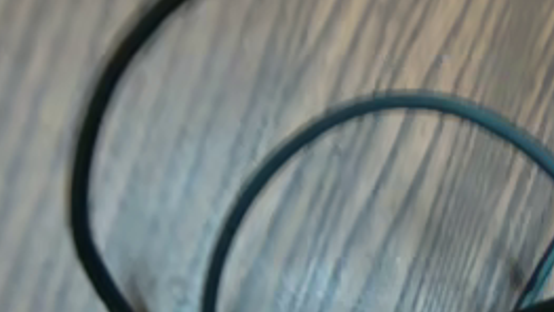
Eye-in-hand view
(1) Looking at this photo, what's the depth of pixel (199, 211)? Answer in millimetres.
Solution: 197 millimetres
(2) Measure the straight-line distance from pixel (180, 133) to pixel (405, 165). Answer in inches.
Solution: 2.6 inches
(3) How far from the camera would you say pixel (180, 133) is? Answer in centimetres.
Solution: 20.5 centimetres
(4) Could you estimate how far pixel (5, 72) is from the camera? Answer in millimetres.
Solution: 212 millimetres
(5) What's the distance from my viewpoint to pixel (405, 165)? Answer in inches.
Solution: 7.8 inches
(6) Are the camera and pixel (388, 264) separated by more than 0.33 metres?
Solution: nope
